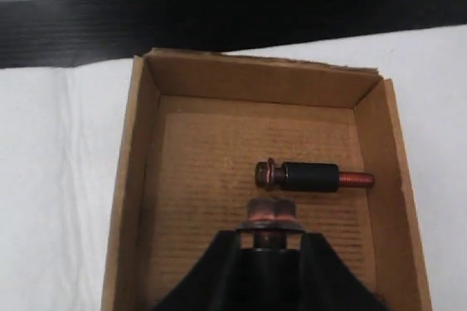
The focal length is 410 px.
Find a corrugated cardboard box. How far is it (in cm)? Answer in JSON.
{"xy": [137, 187], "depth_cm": 22.6}
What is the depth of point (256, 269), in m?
0.11
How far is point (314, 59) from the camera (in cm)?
31.4
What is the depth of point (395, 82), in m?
0.31
